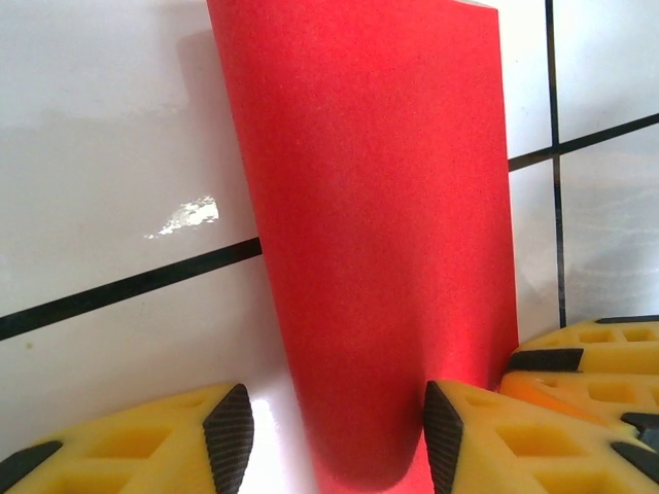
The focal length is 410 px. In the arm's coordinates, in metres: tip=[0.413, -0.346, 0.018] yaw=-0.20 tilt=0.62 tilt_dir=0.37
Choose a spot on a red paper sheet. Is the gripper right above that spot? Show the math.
Red paper sheet: at (367, 102)
Where the gripper would land: (333, 397)
Gap right in the image ≈ 0.002 m
Gap up in the image ≈ 0.064 m
Image right, in the arm's axes = (cos(yaw), sin(yaw)) = (cos(-0.20), sin(-0.20)) = (0.980, -0.199)
Image up, in the arm's axes = (-sin(yaw), cos(yaw)) = (0.199, 0.980)
Move = gap right × image right + gap up × image up = 0.002 × (0.980, -0.199) + 0.064 × (0.199, 0.980) = (0.015, 0.062) m
Goal = tip + move = (0.413, -0.346) + (0.015, 0.062) = (0.428, -0.284) m
Length of the move = √(0.015² + 0.062²) = 0.064 m
Lined up (within 0.02 m)? 0.064 ≥ 0.02, so no
